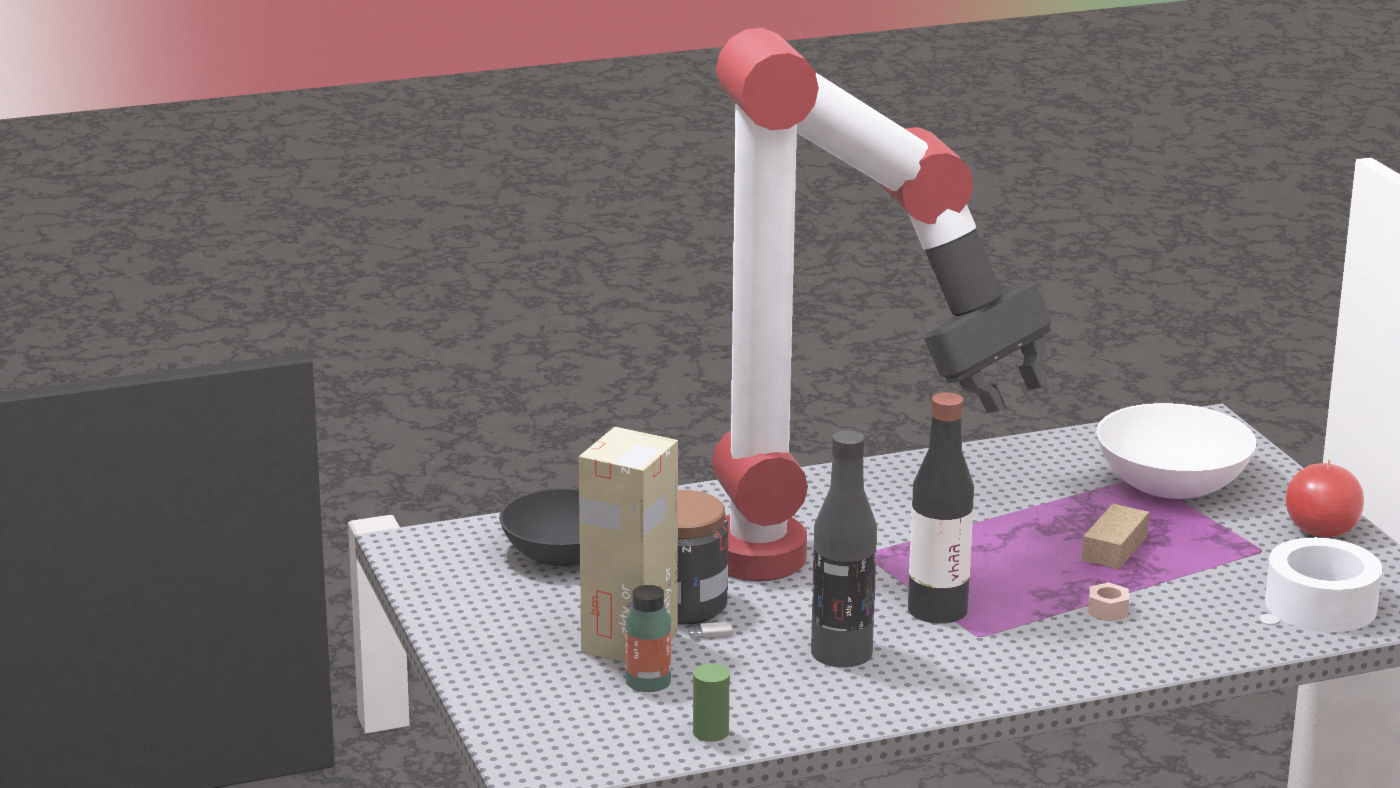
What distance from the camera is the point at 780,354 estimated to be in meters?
2.775

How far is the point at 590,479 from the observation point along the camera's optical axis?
263.6 cm

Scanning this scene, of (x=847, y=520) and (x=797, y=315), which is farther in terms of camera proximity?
(x=797, y=315)

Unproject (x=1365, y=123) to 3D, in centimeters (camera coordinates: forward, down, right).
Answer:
(701.5, -67.7, 166.7)

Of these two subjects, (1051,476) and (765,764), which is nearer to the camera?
(765,764)

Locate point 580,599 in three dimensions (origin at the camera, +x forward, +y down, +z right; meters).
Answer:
(2.694, 0.198, -0.115)

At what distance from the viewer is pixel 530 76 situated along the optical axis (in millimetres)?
7316

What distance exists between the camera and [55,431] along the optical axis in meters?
3.869

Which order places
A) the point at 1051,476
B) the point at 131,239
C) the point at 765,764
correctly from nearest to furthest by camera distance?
the point at 765,764
the point at 1051,476
the point at 131,239

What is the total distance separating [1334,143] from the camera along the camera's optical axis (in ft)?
22.557

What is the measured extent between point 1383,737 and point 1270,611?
0.593 meters

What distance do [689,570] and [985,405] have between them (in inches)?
14.92

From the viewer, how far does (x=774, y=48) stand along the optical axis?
2.645 meters

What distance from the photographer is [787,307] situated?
9.061 ft

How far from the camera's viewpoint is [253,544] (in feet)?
13.255

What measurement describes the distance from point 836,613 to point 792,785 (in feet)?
5.164

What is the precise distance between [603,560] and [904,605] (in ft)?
1.098
